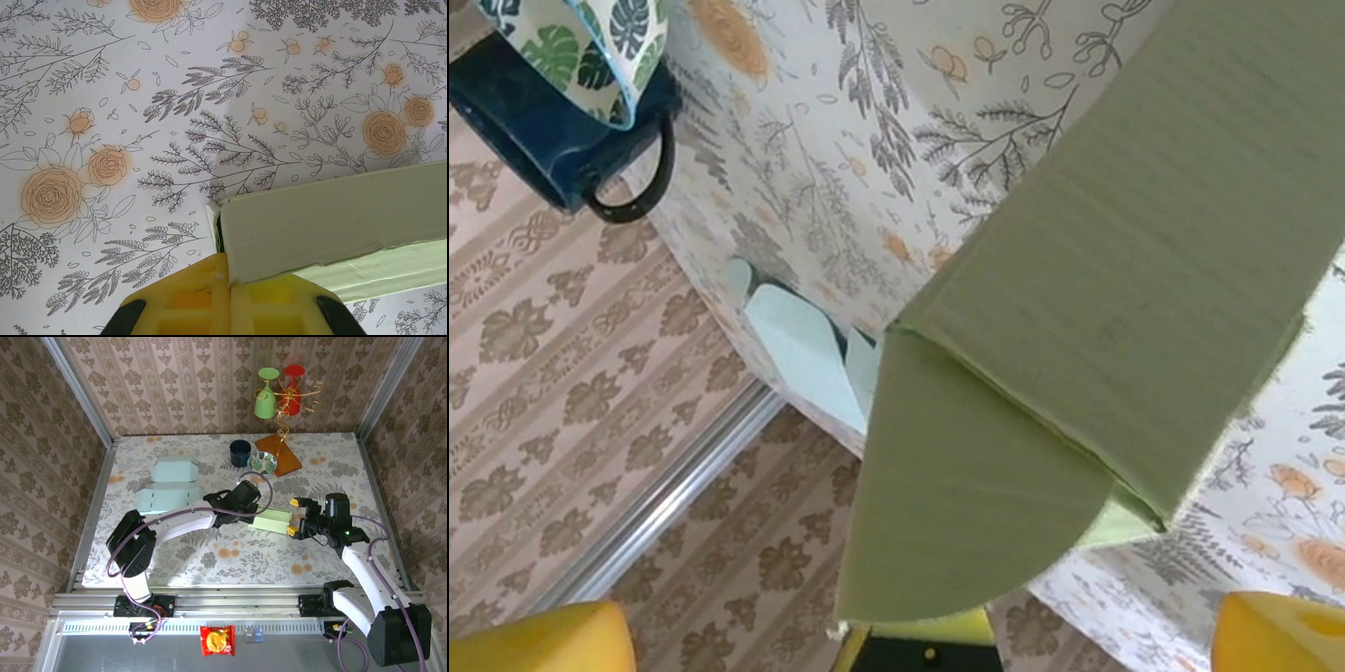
The side-to-side move that centers the gripper on the box seen at <1192, 223> is 0.04 metres to the right.
The axial distance from the jaws to the box seen at <1192, 223> is 0.03 metres.
